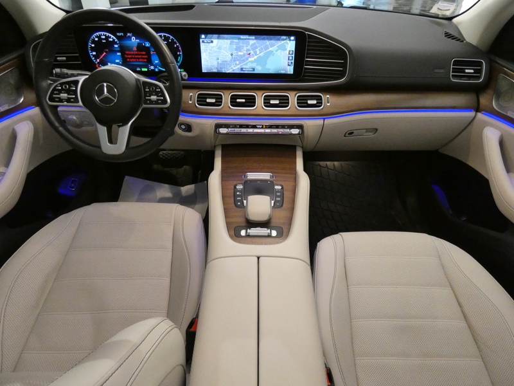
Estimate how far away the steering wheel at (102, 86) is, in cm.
79.6
